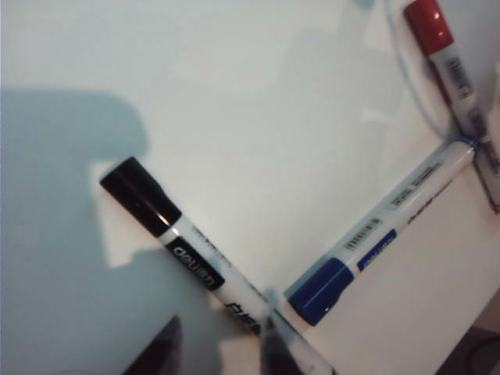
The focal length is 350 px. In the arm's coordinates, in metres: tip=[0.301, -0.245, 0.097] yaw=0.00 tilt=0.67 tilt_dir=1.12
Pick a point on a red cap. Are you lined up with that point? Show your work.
Red cap: pixel (424, 15)
Spot straight below the gripper: (187, 286)
Gap right in the picture ≈ 0.121 m
Gap up in the picture ≈ 0.143 m
Picture right, in the arm's axes = (cos(yaw), sin(yaw)) = (cos(0.00), sin(0.00)) = (1.000, 0.000)
Picture up, in the arm's axes = (-sin(yaw), cos(yaw)) = (0.000, 1.000)
Move = gap right × picture right + gap up × picture up = 0.121 × (1.000, 0.000) + 0.143 × (0.000, 1.000) = (0.121, 0.143) m
New position = tip + move = (0.301, -0.245) + (0.121, 0.143) = (0.422, -0.102) m
Distance to move = √(0.121² + 0.143²) = 0.187 m
Lined up (within 0.02 m)? 0.187 ≥ 0.02, so no
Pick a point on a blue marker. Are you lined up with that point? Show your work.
Blue marker: pixel (315, 297)
Spot straight below the gripper: (187, 286)
Gap right in the picture ≈ 0.057 m
Gap up in the picture ≈ -0.006 m
Picture right, in the arm's axes = (cos(yaw), sin(yaw)) = (cos(0.00), sin(0.00)) = (1.000, 0.000)
Picture up, in the arm's axes = (-sin(yaw), cos(yaw)) = (0.000, 1.000)
Move = gap right × picture right + gap up × picture up = 0.057 × (1.000, 0.000) + (-0.006) × (0.000, 1.000) = (0.057, -0.006) m
New position = tip + move = (0.301, -0.245) + (0.057, -0.006) = (0.358, -0.251) m
Distance to move = √(0.057² + (-0.006)²) = 0.057 m
Lined up (within 0.02 m)? 0.057 ≥ 0.02, so no
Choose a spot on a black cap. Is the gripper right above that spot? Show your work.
Black cap: pixel (129, 183)
Spot straight below the gripper: (187, 286)
Gap right in the picture ≈ -0.026 m
Gap up in the picture ≈ 0.042 m
Picture right, in the arm's axes = (cos(yaw), sin(yaw)) = (cos(0.00), sin(0.00)) = (1.000, 0.000)
Picture up, in the arm's axes = (-sin(yaw), cos(yaw)) = (0.000, 1.000)
Move = gap right × picture right + gap up × picture up = -0.026 × (1.000, 0.000) + 0.042 × (0.000, 1.000) = (-0.026, 0.042) m
New position = tip + move = (0.301, -0.245) + (-0.026, 0.042) = (0.275, -0.203) m
Distance to move = √((-0.026)² + 0.042²) = 0.049 m
Lined up (within 0.02 m)? 0.049 ≥ 0.02, so no
